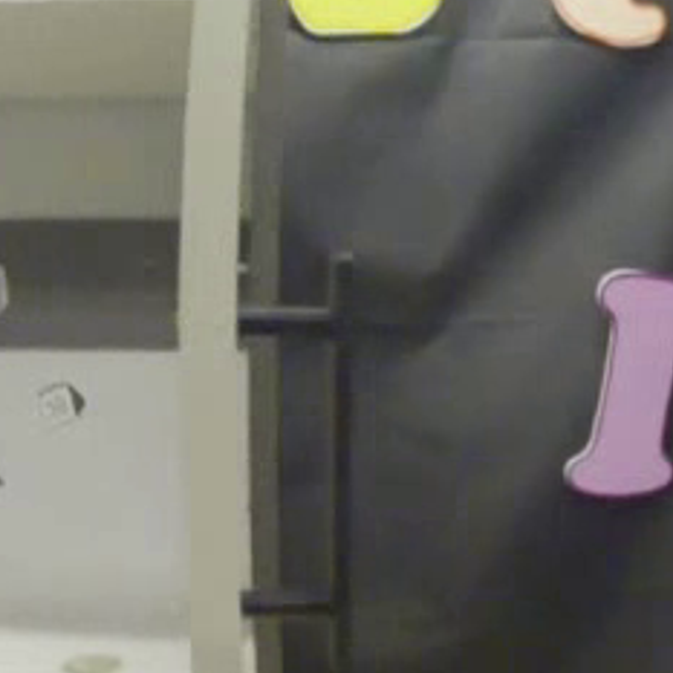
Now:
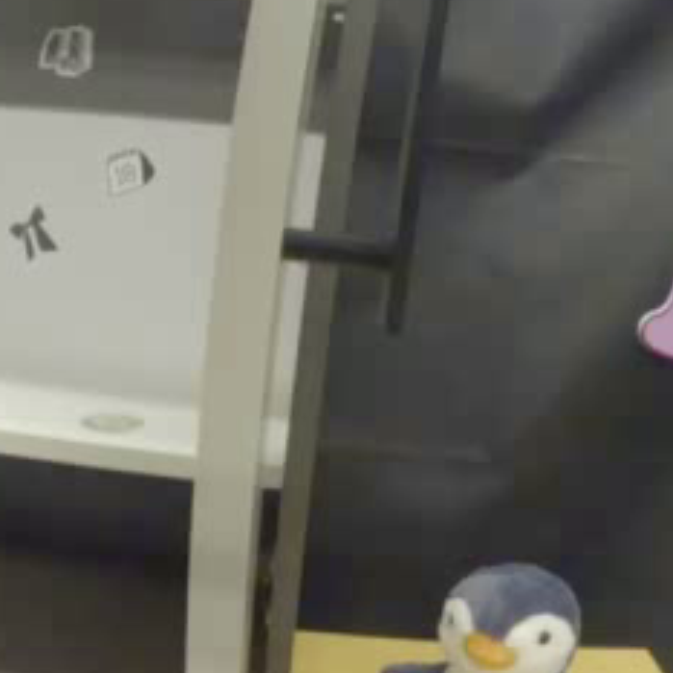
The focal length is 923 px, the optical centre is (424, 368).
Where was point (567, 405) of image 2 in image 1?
[509, 556]
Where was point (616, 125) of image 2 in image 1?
[519, 279]
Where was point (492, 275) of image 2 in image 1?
[421, 445]
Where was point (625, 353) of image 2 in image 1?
[556, 498]
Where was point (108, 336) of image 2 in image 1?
[66, 560]
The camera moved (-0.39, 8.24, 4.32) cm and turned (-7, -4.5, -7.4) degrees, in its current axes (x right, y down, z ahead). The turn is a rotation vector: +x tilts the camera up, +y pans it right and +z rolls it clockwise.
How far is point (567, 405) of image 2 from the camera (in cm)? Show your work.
Same point in image 1: (509, 556)
Lens distortion: too large to triangulate
Depth ≈ 104.4 cm
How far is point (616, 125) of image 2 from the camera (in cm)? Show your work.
Same point in image 1: (519, 279)
Lens distortion: too large to triangulate
Depth ≈ 99.6 cm
